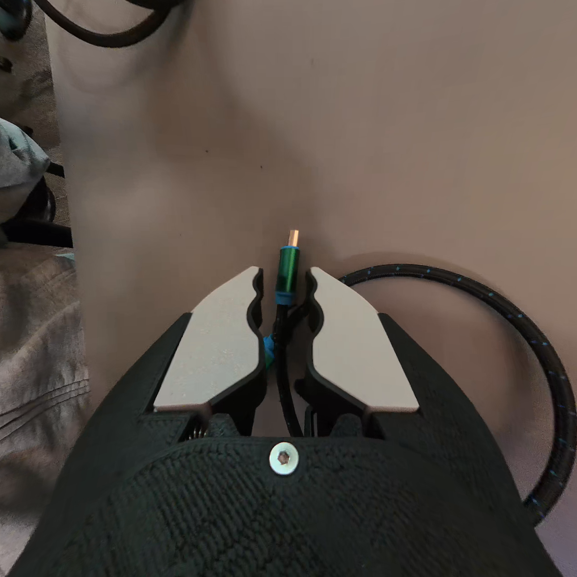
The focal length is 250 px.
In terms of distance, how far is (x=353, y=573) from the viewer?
0.04m

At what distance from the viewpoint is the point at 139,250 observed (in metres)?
0.19

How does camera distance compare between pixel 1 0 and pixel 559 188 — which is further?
pixel 1 0

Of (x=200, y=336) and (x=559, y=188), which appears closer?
(x=200, y=336)

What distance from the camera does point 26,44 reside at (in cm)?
125.3

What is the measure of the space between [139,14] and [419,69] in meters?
0.20

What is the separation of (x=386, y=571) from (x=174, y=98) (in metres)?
0.24

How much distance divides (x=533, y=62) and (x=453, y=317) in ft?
0.40

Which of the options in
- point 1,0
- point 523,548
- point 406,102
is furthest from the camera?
point 1,0

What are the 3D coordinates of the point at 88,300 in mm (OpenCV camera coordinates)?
(-167, 10, 205)

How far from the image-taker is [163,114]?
174 millimetres

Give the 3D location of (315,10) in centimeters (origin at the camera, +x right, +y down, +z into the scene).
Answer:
(1.5, -15.9, 14.0)

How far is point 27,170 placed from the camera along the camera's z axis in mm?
250

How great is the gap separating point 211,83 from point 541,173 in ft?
0.63

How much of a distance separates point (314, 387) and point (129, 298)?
17.8 centimetres

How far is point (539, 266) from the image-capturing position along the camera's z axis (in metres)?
0.12

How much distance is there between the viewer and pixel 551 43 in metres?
0.11

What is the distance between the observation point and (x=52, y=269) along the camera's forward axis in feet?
0.84

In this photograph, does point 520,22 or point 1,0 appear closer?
point 520,22

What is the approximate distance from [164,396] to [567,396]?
0.16m

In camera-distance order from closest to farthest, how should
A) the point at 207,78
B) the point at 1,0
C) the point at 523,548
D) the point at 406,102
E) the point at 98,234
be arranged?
the point at 523,548 → the point at 406,102 → the point at 207,78 → the point at 98,234 → the point at 1,0

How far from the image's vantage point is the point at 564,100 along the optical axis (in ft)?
0.36

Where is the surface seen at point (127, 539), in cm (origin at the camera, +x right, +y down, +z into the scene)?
(-2.6, 4.0, 4.0)
